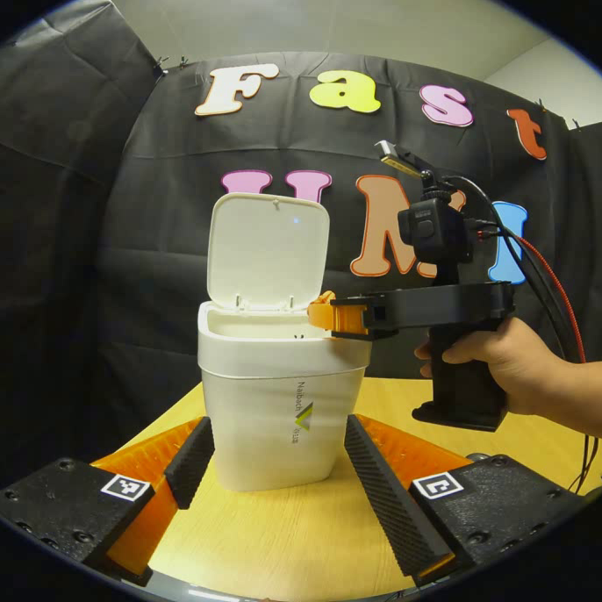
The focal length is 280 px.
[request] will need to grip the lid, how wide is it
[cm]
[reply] Best guess: 18.4cm.
